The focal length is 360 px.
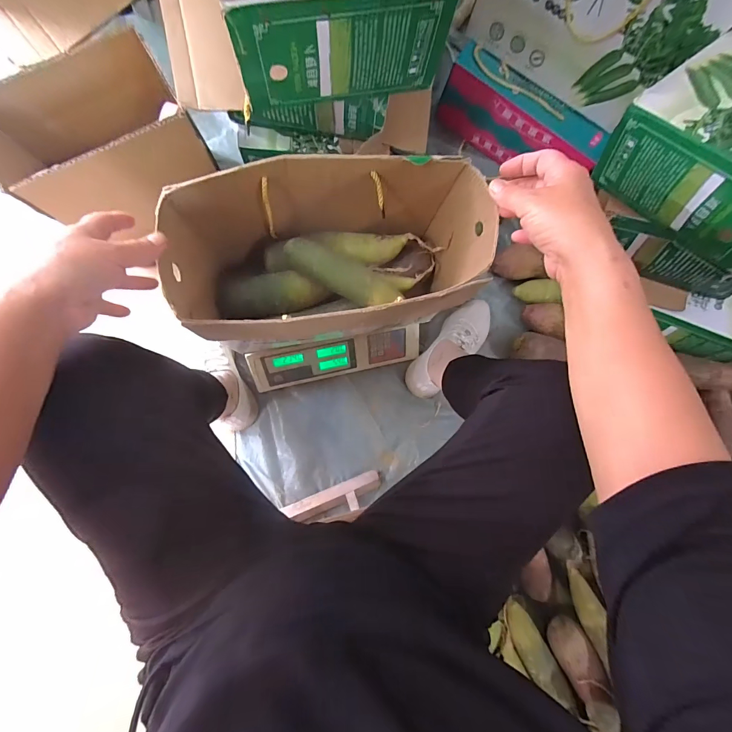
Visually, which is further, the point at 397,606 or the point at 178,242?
the point at 178,242

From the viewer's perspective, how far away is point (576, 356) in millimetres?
285

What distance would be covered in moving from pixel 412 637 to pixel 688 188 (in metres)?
0.64

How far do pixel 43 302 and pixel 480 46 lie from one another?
83.4 centimetres

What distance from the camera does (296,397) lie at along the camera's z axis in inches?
28.88

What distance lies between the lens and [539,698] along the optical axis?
0.22 m

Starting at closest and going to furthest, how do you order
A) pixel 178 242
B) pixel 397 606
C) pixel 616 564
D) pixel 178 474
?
pixel 616 564 → pixel 397 606 → pixel 178 474 → pixel 178 242

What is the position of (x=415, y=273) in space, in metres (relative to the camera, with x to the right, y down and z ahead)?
(0.078, -0.148, 0.566)

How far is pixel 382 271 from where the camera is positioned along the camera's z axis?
0.56 meters

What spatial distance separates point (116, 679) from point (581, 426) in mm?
645

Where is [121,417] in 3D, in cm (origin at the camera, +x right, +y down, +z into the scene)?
(-21.3, 4.5, 30.9)

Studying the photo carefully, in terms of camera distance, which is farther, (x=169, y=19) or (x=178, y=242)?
(x=169, y=19)

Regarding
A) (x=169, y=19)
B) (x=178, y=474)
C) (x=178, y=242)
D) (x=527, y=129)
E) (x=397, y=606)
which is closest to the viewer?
(x=397, y=606)

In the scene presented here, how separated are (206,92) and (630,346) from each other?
58.1cm

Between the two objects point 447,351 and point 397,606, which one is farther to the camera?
point 447,351

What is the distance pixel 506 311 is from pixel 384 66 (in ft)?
1.71

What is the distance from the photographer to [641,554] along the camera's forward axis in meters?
0.22

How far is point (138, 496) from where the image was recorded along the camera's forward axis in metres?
0.32

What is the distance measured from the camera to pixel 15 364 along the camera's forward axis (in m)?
0.23

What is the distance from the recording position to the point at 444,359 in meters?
0.64

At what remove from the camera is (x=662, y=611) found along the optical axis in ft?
0.66

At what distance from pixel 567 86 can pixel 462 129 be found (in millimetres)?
207

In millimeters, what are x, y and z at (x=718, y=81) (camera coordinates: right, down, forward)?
(453, -366, 457)
